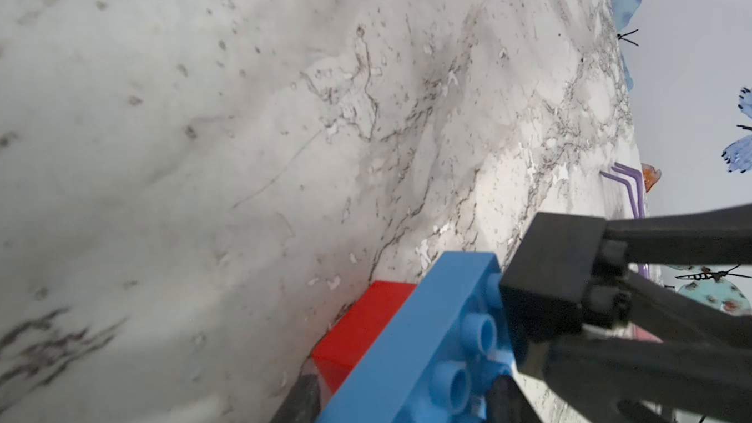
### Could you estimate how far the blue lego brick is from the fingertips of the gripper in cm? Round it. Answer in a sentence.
The distance from the fingertips to the blue lego brick is 2 cm.

